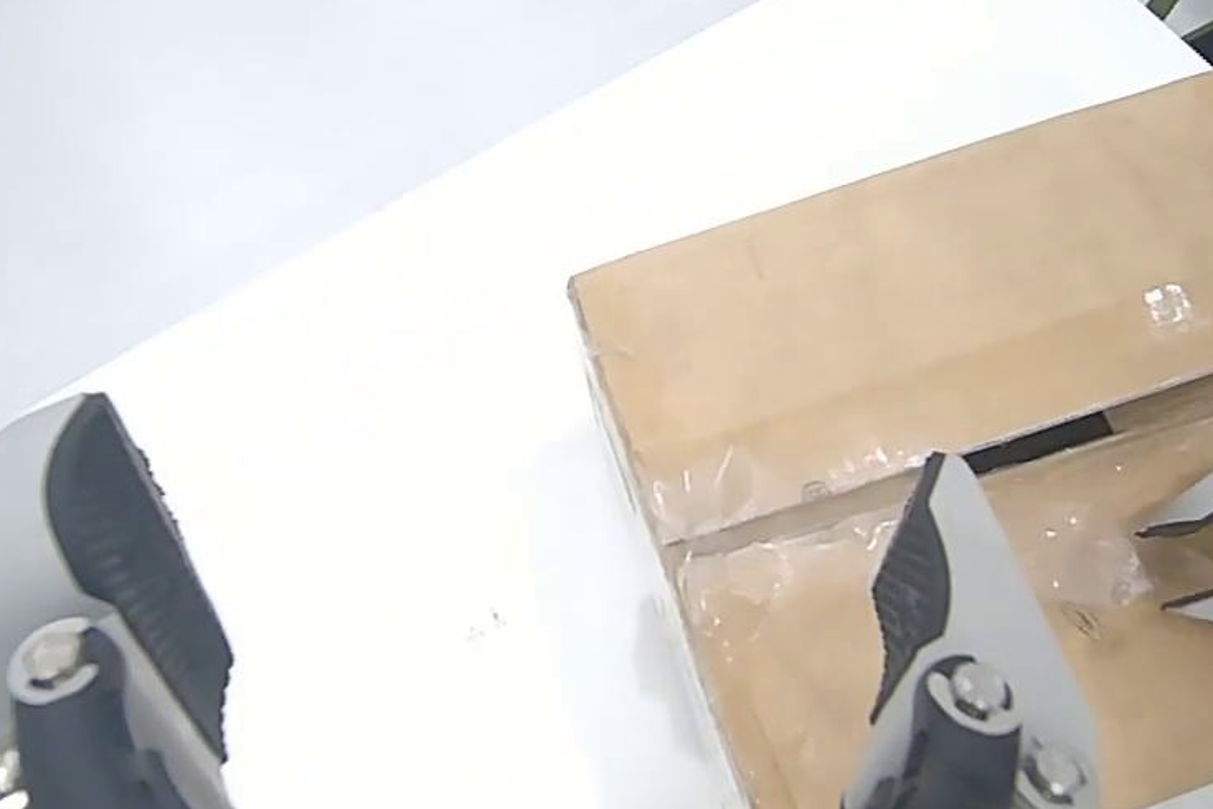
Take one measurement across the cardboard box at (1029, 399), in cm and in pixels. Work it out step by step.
True size ≈ 23.9 cm
Edges: (950, 154), (1159, 797)
Size in pixels = √((1159 - 950)² + (797 - 154)²) = 676 px
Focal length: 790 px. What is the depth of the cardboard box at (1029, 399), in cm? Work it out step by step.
Depth = focal length × true size / size in pixels = 790 × 23.9 / 676 = 27.9 cm
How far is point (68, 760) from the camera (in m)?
0.066
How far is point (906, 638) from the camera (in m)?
0.101
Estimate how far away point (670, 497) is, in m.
0.282
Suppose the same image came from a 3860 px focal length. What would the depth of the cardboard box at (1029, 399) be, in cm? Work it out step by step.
Depth = focal length × true size / size in pixels = 3860 × 23.9 / 676 = 136.5 cm
